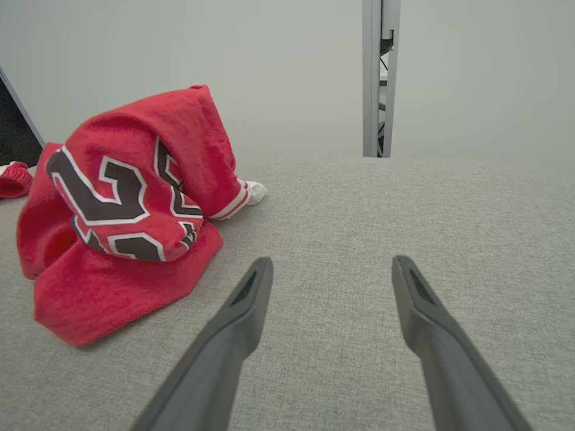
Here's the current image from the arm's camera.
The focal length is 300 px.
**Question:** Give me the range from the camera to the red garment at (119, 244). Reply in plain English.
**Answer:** Looking through the camera, the red garment at (119, 244) is about 0.164 m away.

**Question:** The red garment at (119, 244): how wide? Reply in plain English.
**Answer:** The physical width of the red garment at (119, 244) comes out to 0.163 m.

